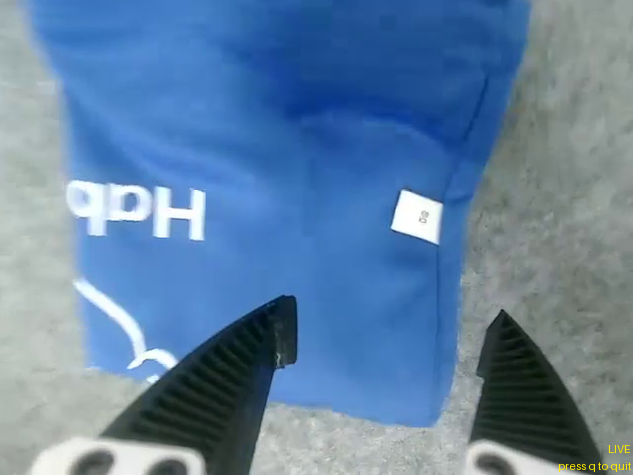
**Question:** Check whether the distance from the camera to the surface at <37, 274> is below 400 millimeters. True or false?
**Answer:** true

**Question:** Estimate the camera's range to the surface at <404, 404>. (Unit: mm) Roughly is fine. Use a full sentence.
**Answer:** The camera sees the surface at <404, 404> at a depth of 195 millimeters.

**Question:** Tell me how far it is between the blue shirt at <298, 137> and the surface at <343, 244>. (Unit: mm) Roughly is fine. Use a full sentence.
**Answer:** The straight-line distance between the blue shirt at <298, 137> and the surface at <343, 244> is 45 millimeters.

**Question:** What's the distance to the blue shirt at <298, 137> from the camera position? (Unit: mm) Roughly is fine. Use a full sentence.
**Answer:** Looking through the camera, the blue shirt at <298, 137> is about 172 millimeters away.

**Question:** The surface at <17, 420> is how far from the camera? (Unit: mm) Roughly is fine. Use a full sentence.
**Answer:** The surface at <17, 420> appears at a camera distance of 230 millimeters.

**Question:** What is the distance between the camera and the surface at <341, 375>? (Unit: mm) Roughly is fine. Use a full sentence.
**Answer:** Looking through the camera, the surface at <341, 375> is about 194 millimeters away.

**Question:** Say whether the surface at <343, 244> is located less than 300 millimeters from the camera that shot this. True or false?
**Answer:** true

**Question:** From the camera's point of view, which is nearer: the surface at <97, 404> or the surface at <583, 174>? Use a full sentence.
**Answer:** The surface at <97, 404> and the surface at <583, 174> differ in depth, and the closer of them is the surface at <583, 174>.

